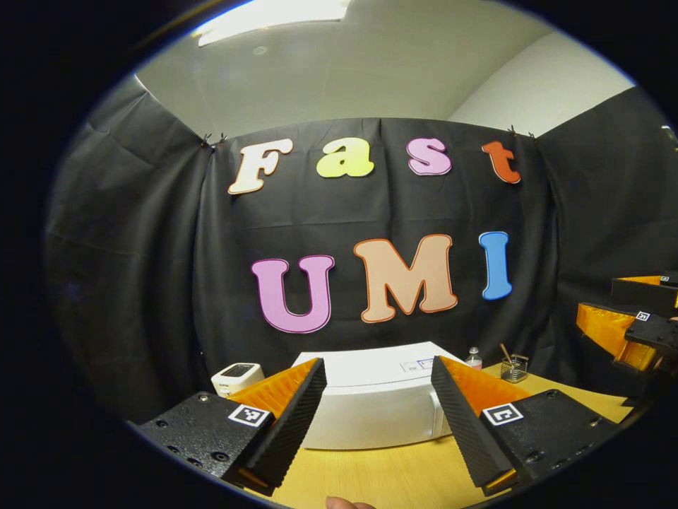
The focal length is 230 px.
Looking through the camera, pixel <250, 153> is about 35.0 inches away.
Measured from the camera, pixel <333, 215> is 30.6 inches away.
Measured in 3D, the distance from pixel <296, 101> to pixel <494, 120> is 72.8 inches.
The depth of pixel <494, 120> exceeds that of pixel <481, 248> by 22.6 inches.
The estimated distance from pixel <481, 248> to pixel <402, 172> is 17.5 inches.
